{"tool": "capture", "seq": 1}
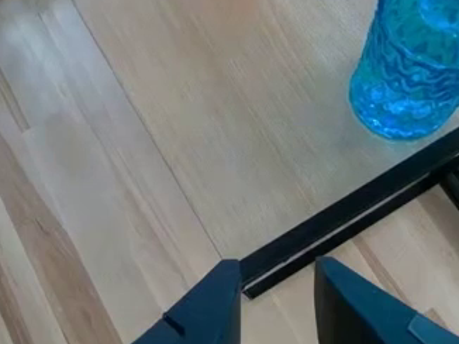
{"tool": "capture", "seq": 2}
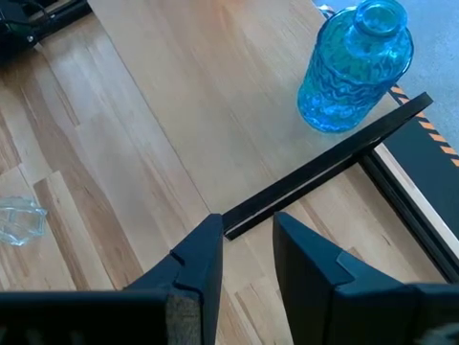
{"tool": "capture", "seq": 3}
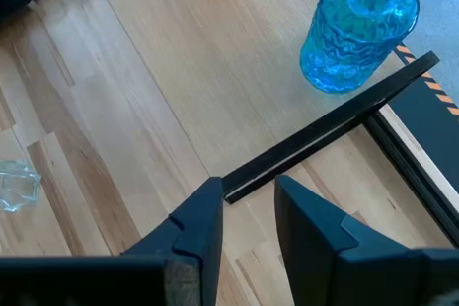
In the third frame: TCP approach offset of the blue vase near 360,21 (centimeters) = 11.1
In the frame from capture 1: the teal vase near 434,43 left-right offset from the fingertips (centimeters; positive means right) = 7.6
